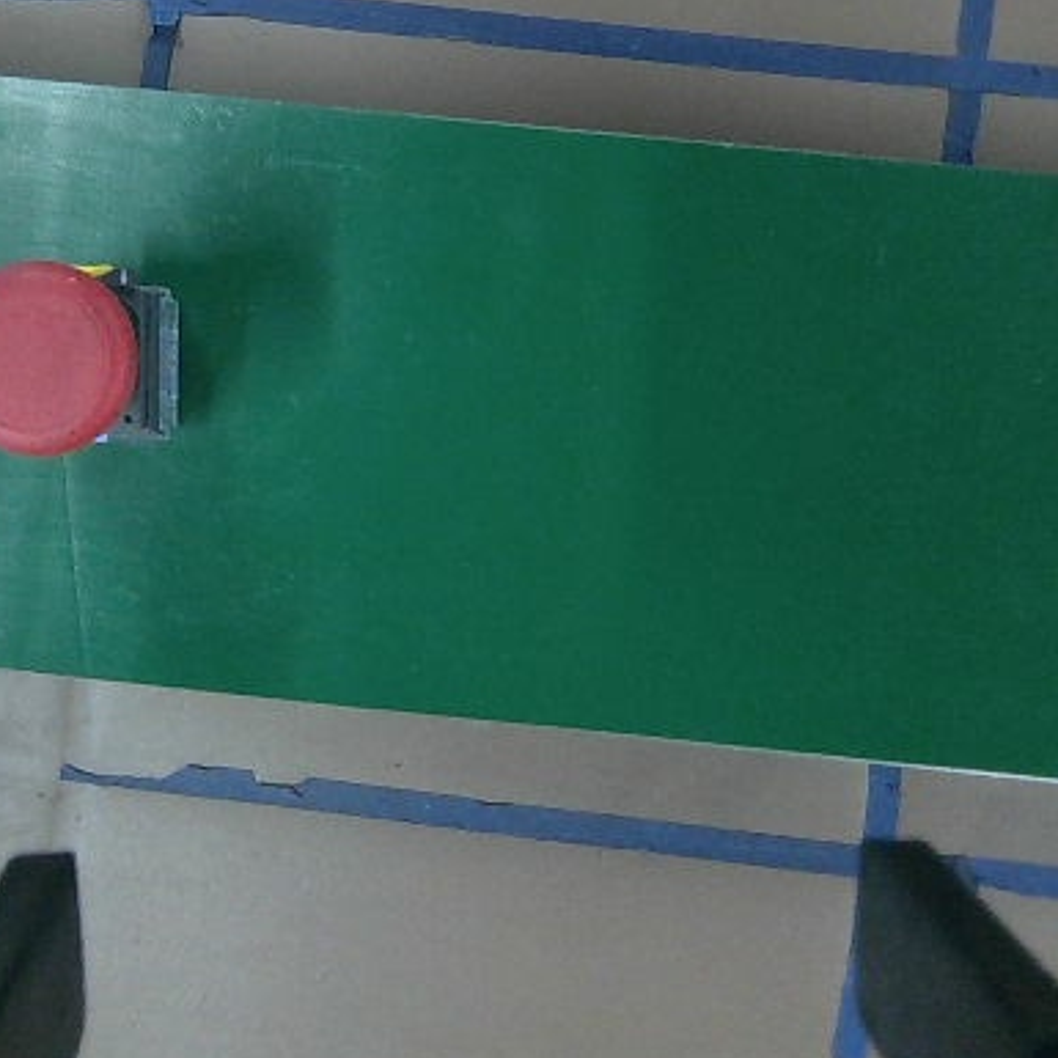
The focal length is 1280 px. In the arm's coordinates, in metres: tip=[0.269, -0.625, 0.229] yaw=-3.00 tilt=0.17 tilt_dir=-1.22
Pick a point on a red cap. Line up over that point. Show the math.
Red cap: at (39, 342)
Where the gripper would land: (440, 675)
Gap right in the image ~ -0.081 m
Gap up in the image ~ 0.079 m
Image right, in the arm's axes = (cos(yaw), sin(yaw)) = (cos(-3.00), sin(-3.00)) = (-0.990, -0.141)
Image up, in the arm's axes = (-sin(yaw), cos(yaw)) = (0.141, -0.990)
Move = gap right * image right + gap up * image up = -0.081 * (-0.990, -0.141) + 0.079 * (0.141, -0.990) = (0.091, -0.067) m
Goal = tip + move = (0.269, -0.625) + (0.091, -0.067) = (0.360, -0.692) m
Distance to move = sqrt(0.091**2 + (-0.067)**2) = 0.113 m
Lined up before the move (within 0.02 m)? 0.113 >= 0.02, so no
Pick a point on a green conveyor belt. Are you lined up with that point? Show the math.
Green conveyor belt: at (834, 454)
Where the gripper would land: (440, 675)
Gap right in the image ~ 0.100 m
Gap up in the image ~ 0.053 m
Image right, in the arm's axes = (cos(yaw), sin(yaw)) = (cos(-3.00), sin(-3.00)) = (-0.990, -0.141)
Image up, in the arm's axes = (-sin(yaw), cos(yaw)) = (0.141, -0.990)
Move = gap right * image right + gap up * image up = 0.100 * (-0.990, -0.141) + 0.053 * (0.141, -0.990) = (-0.092, -0.067) m
Goal = tip + move = (0.269, -0.625) + (-0.092, -0.067) = (0.177, -0.692) m
Distance to move = sqrt((-0.092)**2 + (-0.067)**2) = 0.114 m
Lined up (within 0.02 m)? 0.114 >= 0.02, so no
